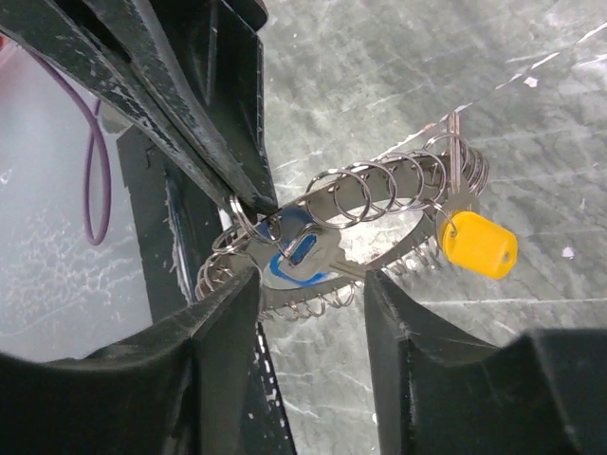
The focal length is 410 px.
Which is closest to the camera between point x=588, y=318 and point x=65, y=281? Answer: It's point x=588, y=318.
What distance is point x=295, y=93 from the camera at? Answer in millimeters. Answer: It's about 361 millimetres away.
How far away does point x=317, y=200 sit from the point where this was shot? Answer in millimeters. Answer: Roughly 141 millimetres from the viewpoint.
